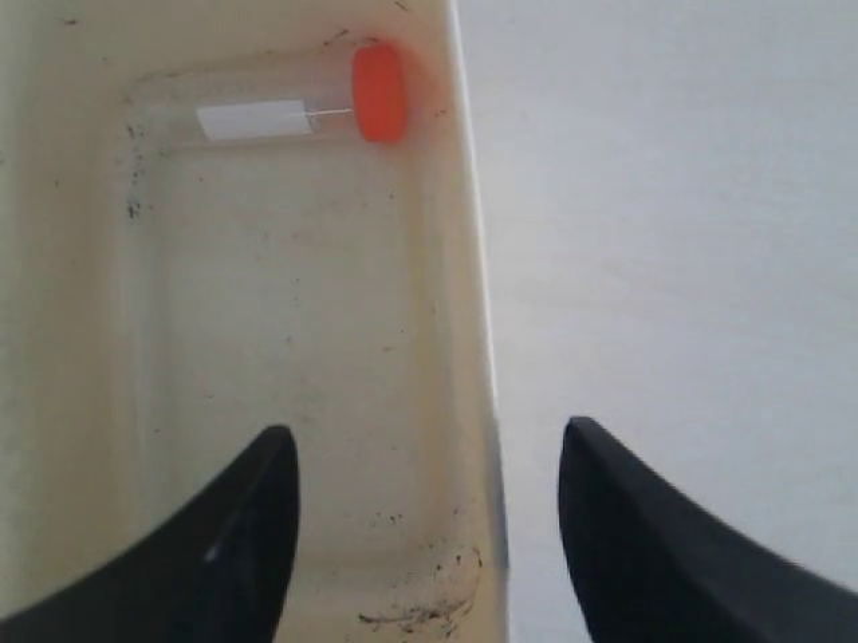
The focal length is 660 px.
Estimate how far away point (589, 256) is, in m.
0.250
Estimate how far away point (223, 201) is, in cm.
27.1
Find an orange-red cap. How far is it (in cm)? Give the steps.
Location: (377, 70)
Opposite edges: (380, 44), (380, 141)
Apparent size = 141 - 44 = 97 px
Real size ≈ 3.5 cm
Distance from the camera = focal length * real size / apparent size = 660 * 3.5 / 97 = 23.8 cm
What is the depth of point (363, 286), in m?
0.260
